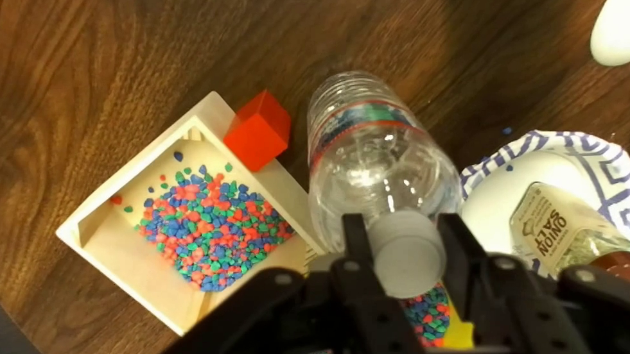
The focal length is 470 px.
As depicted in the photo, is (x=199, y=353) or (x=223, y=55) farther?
(x=223, y=55)

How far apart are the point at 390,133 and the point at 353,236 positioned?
0.065 metres

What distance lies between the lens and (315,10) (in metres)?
0.318

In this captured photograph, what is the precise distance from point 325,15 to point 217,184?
150 millimetres

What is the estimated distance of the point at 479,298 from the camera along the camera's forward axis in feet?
0.418

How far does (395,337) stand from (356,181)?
0.333ft

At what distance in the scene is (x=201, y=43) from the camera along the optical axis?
12.87 inches

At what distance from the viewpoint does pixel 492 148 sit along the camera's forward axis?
0.364 metres

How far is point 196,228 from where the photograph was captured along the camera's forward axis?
0.380 meters

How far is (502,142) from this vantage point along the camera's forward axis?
0.362m

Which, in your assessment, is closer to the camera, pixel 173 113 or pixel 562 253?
pixel 562 253

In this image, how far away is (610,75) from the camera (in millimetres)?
339

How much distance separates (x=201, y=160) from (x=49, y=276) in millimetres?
181

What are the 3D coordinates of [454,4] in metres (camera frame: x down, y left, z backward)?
(-0.116, -0.093, -0.318)

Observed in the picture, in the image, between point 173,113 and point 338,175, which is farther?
point 173,113

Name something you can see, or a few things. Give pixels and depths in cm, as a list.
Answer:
- patterned bowl (608, 170): 34.0 cm
- salt jar (569, 228): 31.2 cm

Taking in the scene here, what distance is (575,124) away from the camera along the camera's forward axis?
1.166ft

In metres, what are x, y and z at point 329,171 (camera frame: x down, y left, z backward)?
(-0.002, -0.006, -0.195)
